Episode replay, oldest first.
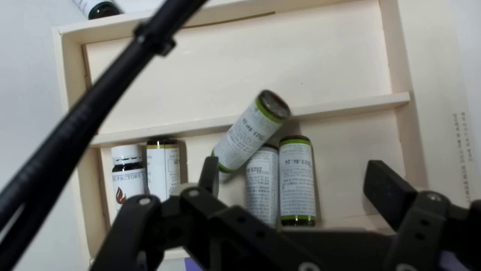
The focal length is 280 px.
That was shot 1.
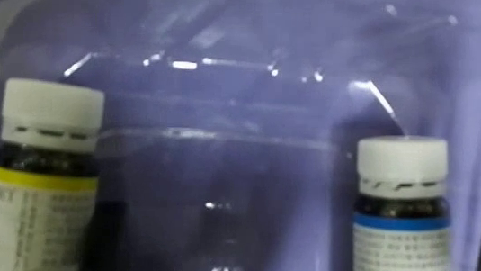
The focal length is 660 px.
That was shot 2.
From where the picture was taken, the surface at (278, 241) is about 18.4 centimetres away.
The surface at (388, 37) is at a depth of 19.4 centimetres.
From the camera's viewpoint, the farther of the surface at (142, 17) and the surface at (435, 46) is the surface at (435, 46).
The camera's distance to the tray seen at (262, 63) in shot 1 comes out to 22.2 centimetres.
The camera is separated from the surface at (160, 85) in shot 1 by 22.6 centimetres.
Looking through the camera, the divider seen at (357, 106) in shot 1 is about 20.0 centimetres away.
